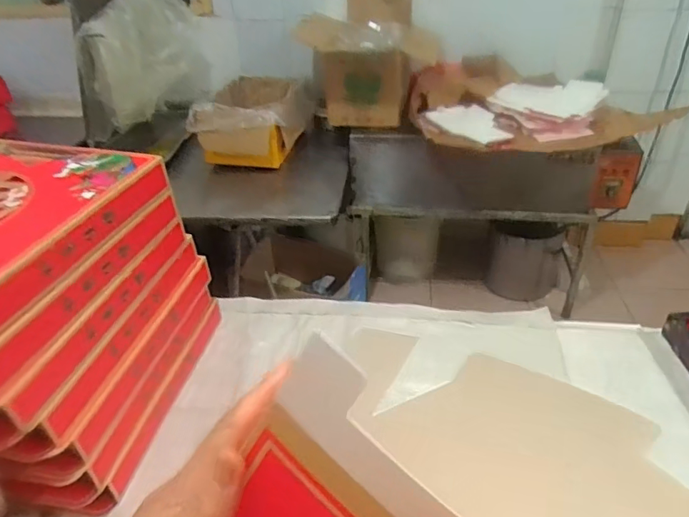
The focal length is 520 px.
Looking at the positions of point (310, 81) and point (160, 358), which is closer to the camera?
point (160, 358)

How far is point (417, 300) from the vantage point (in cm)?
213.2

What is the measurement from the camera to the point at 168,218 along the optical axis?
927 millimetres

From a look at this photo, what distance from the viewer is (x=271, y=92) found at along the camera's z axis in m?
2.01

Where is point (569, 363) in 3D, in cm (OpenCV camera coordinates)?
(45.2, 21.2, 103.0)

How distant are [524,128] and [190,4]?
127.6 cm

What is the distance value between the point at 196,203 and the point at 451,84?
1068mm

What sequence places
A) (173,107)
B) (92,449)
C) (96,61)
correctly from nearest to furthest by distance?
(92,449)
(96,61)
(173,107)

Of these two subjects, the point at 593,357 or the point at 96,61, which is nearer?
the point at 593,357

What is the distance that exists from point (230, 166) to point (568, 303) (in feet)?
4.48

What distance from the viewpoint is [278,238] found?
2.25 metres

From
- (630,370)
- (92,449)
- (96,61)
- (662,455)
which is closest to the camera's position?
(92,449)

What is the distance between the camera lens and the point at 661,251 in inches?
84.72

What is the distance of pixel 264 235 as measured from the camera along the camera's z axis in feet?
7.25

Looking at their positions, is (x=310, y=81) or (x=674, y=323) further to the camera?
(x=310, y=81)

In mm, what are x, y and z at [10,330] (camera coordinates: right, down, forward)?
(-420, 91, 663)

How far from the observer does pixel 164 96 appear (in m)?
1.95

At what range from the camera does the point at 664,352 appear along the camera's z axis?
1.00 m

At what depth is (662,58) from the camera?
1757 millimetres

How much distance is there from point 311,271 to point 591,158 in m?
1.24

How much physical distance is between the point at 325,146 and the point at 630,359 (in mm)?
1472

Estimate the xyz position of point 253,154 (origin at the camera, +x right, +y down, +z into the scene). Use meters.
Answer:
(-0.301, -0.345, 1.733)

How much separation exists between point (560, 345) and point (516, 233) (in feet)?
3.37
